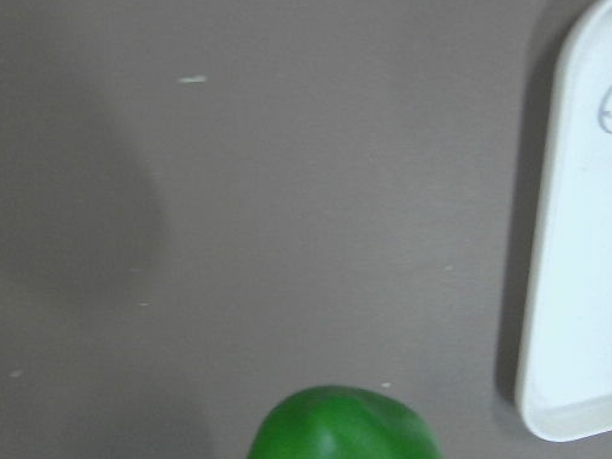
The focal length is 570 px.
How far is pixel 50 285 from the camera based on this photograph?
0.21m

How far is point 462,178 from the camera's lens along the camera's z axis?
24.1 cm

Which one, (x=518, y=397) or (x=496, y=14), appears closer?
(x=496, y=14)

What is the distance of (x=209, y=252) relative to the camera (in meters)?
0.22

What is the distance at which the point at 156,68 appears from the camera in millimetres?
192

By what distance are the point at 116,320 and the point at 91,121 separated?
3.09 inches

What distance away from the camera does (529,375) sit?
28.5 cm

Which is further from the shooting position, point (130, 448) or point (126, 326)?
point (130, 448)

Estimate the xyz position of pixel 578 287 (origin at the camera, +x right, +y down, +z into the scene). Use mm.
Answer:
(133, 28, 279)

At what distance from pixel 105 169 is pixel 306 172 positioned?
0.243 feet

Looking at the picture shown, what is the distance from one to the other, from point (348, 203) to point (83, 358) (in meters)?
0.12

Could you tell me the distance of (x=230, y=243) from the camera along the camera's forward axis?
8.80 inches

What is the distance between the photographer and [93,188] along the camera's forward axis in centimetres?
20.2

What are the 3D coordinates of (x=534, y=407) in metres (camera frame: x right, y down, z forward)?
(0.120, 0.093, 0.301)

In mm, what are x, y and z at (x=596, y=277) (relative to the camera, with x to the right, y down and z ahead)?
(142, 24, 280)

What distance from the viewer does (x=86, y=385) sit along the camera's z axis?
0.23 m

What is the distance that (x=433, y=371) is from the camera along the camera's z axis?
0.28 metres

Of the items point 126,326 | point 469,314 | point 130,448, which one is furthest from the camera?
point 469,314

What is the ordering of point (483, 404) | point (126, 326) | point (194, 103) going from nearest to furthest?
point (194, 103), point (126, 326), point (483, 404)

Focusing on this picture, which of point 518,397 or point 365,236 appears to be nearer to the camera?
point 365,236

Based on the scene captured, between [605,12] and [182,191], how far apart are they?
0.18 metres

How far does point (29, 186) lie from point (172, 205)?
0.05m

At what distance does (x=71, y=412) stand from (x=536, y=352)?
0.715 feet
